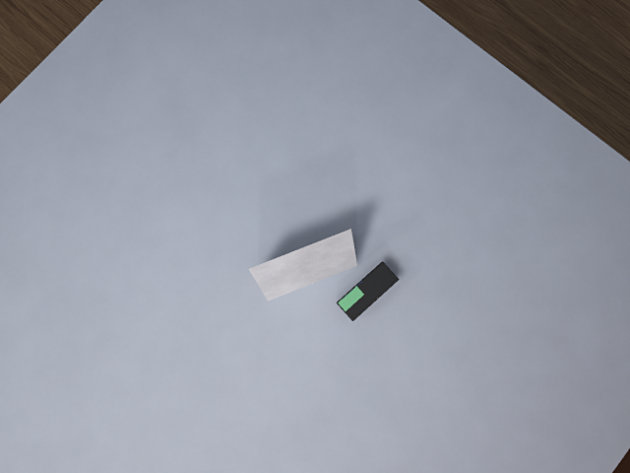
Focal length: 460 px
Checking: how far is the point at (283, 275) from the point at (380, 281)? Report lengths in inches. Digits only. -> 4.2
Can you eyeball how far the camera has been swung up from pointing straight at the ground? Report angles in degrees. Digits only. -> 8
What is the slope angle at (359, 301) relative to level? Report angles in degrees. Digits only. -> 0
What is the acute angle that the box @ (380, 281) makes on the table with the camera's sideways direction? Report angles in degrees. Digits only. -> 41
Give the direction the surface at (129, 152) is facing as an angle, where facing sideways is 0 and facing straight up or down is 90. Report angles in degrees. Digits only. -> 90
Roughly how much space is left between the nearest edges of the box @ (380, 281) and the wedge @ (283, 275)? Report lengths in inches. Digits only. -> 0.6
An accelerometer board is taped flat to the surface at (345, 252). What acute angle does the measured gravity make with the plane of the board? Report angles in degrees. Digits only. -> 25
